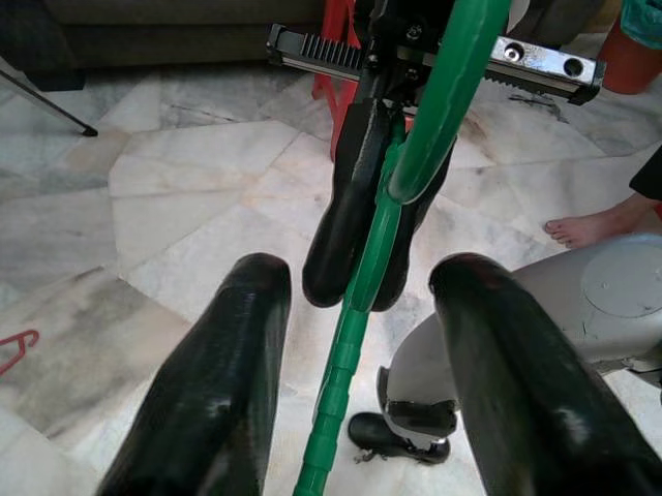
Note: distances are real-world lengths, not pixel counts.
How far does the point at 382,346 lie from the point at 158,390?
34.21 inches

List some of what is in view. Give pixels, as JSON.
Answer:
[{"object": "hanger", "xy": [352, 342]}]

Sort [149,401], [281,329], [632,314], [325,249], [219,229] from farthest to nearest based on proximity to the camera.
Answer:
[219,229] → [632,314] → [325,249] → [281,329] → [149,401]

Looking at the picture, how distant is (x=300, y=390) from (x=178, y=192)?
58.7 centimetres

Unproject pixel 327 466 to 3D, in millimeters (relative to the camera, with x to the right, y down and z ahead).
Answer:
(-1, 49, 94)

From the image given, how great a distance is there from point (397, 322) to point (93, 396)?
63.0cm

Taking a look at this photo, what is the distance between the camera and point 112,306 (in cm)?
90.9

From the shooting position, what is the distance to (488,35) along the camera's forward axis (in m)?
0.062

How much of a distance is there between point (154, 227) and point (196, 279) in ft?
0.601

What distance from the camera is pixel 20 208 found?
1.027 metres

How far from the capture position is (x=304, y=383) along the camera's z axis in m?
0.842

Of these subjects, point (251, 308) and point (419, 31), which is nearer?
point (251, 308)

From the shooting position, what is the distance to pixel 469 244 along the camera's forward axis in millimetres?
1057

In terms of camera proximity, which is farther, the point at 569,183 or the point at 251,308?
the point at 569,183

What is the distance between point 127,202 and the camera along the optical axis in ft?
3.453

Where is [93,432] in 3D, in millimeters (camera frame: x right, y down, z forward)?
(-445, 343, 777)

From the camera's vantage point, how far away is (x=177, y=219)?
1.032 metres

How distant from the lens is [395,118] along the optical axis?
0.152m
